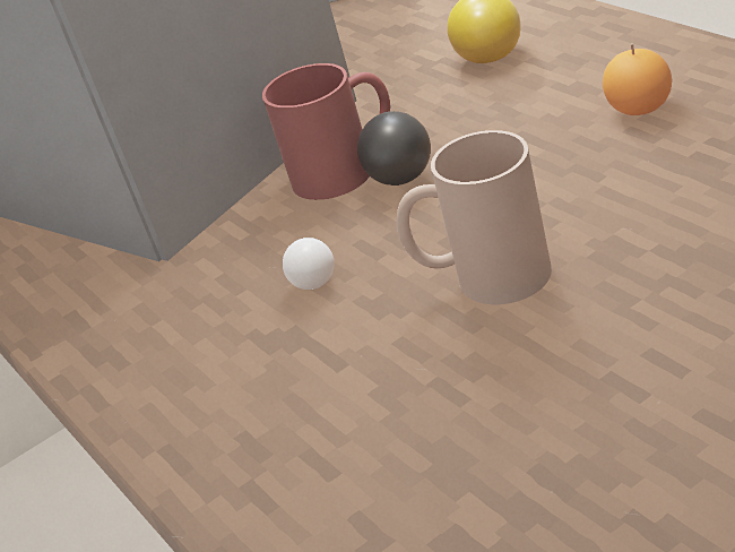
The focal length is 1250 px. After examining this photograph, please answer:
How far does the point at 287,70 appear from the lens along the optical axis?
47.35 inches

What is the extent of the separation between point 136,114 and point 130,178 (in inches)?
2.18

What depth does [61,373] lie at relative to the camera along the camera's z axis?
102.9 cm

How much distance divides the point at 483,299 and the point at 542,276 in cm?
4.8

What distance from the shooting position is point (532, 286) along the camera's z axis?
0.96m

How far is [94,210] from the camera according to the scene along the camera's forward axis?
1.15m

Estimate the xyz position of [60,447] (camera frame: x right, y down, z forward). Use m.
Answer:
(-0.527, 0.294, 2.148)

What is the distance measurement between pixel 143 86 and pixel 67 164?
0.12m

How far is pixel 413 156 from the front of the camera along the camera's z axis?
1099mm

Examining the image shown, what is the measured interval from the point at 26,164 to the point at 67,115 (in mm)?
121

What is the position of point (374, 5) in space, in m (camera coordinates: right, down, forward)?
(0.009, -0.322, 1.480)

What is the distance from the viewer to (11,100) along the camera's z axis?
1.12 metres

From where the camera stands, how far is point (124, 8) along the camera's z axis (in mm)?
1035

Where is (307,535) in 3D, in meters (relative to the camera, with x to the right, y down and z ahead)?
(-0.039, 0.169, 0.816)

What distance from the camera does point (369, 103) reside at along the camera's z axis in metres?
1.28

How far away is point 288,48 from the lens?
1.20 metres
